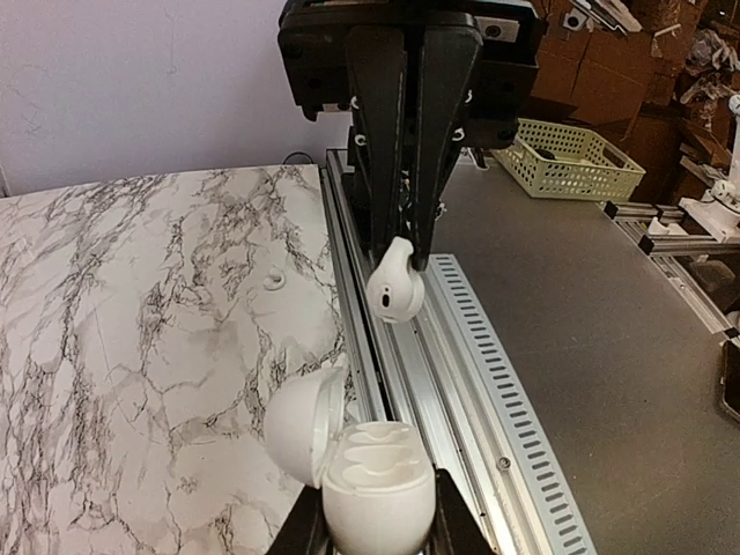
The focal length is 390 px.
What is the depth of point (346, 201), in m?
0.575
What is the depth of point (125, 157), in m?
0.609
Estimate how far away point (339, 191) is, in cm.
59.7
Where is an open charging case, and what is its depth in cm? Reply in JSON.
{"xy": [376, 474], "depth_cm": 7.0}
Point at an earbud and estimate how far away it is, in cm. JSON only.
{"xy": [396, 283], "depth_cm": 10.3}
